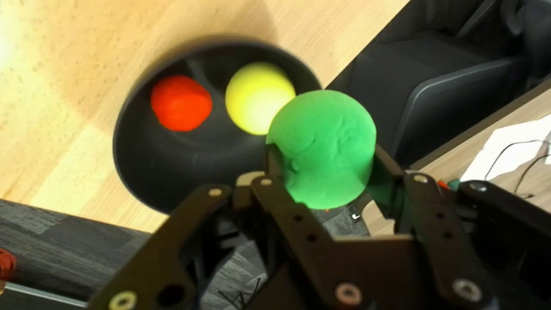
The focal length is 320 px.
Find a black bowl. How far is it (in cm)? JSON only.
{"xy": [169, 160], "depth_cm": 29.3}
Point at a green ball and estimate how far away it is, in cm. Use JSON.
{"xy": [322, 132], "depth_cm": 15.0}
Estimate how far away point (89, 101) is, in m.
0.25
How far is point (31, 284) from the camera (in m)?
1.60
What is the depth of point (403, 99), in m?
1.12
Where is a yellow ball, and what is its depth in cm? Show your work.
Position in the image: (261, 89)
Opposite edges: (235, 123), (278, 67)
Span in pixels = sqrt((278 - 235)^2 + (123 - 67)^2) = 71 px
Actual span: about 5.7 cm
Distance from the camera = focal length * actual span / span in pixels = 320 * 5.7 / 71 = 25.7 cm
